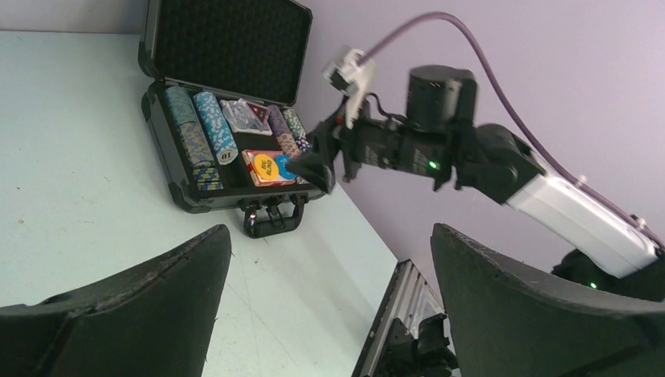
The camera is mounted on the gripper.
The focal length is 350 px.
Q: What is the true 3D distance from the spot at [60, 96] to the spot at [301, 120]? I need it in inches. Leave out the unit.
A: 20.7
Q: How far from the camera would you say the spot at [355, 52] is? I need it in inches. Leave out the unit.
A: 14.2
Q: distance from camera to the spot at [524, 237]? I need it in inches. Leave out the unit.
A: 30.6
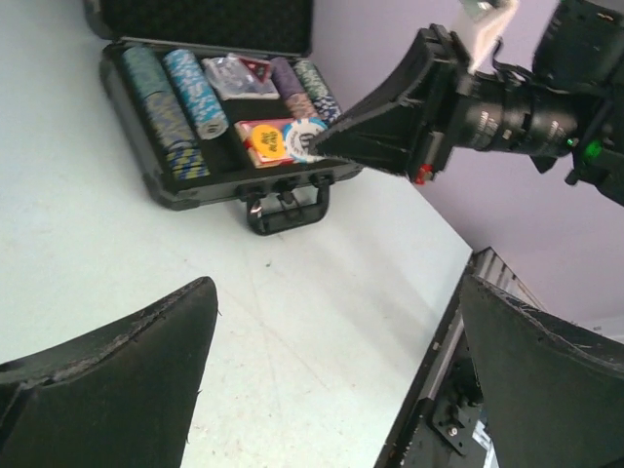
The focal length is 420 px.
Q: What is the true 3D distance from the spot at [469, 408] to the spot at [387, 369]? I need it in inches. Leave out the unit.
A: 5.4
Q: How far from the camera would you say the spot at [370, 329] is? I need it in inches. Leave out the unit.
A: 22.4
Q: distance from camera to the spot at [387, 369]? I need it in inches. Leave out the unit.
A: 21.7
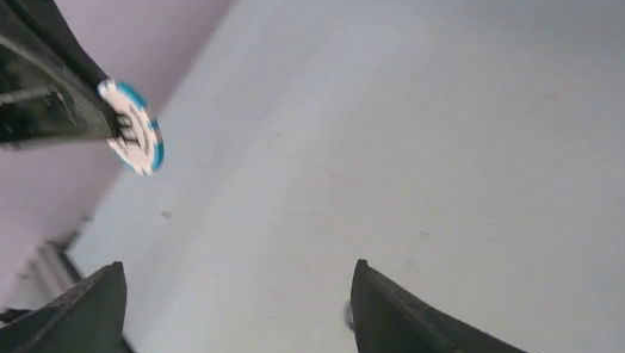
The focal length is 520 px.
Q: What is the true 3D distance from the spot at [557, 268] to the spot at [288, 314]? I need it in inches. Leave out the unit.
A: 9.4
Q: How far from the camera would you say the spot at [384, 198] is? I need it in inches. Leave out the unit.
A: 20.2
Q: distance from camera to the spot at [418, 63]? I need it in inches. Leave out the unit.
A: 22.5
